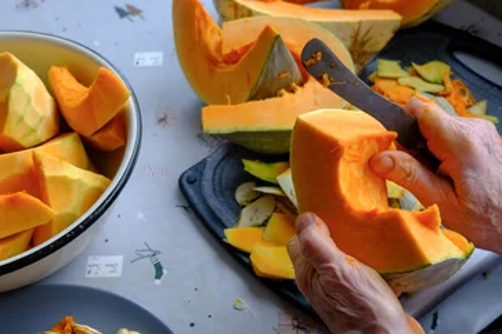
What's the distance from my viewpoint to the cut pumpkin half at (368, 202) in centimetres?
72.8
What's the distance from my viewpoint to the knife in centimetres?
72.6
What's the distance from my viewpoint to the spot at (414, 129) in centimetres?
73.9
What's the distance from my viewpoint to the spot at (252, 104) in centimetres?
83.1
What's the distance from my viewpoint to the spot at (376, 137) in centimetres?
71.4
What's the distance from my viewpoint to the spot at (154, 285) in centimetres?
80.4
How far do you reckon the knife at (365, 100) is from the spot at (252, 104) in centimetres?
13.8
